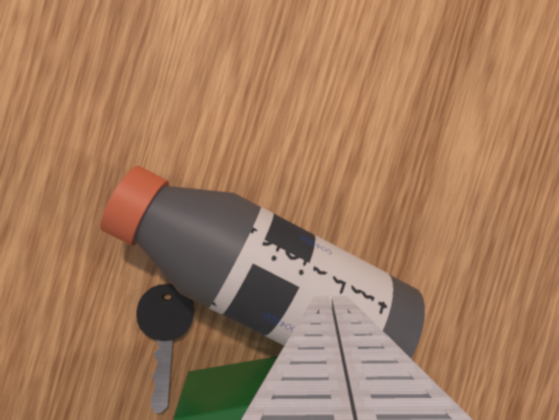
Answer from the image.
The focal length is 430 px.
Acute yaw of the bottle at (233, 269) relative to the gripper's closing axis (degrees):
29 degrees
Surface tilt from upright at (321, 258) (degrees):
44 degrees
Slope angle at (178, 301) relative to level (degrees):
0 degrees
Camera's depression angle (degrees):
85 degrees
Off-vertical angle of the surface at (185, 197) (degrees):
35 degrees
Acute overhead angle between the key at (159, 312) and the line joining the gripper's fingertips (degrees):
75 degrees
